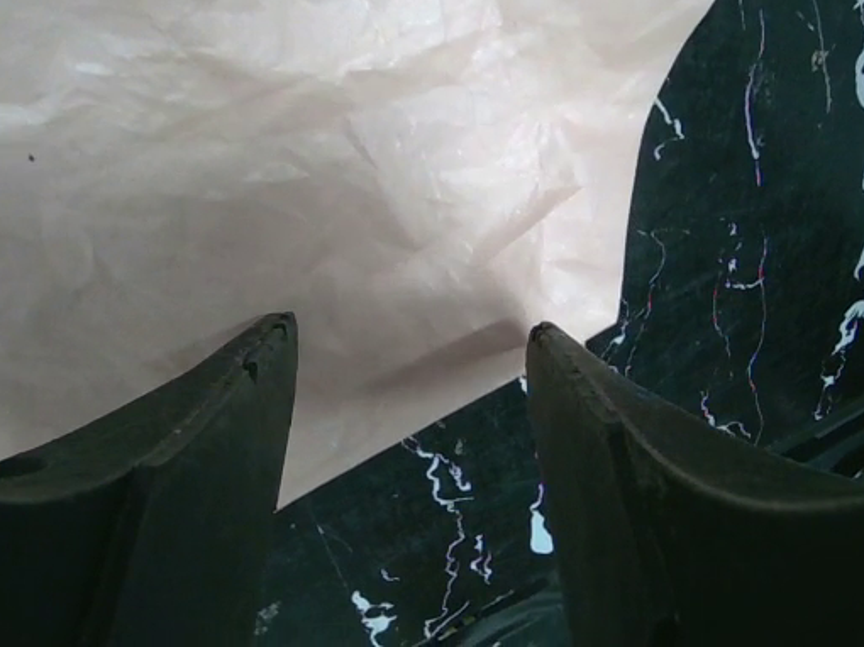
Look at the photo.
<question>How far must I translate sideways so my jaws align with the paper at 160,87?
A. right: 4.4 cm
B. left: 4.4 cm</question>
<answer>B.</answer>
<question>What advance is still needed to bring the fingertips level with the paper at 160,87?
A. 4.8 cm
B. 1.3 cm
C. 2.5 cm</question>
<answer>C.</answer>
